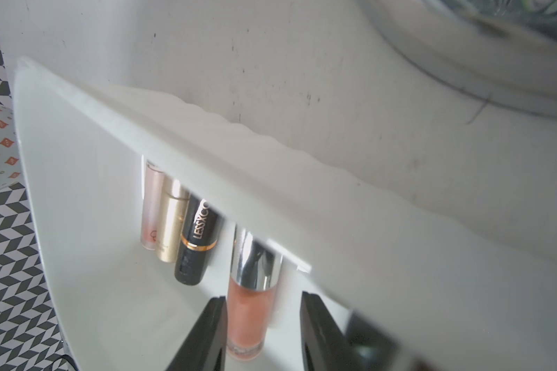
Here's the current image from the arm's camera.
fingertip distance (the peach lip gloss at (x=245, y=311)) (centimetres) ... 2
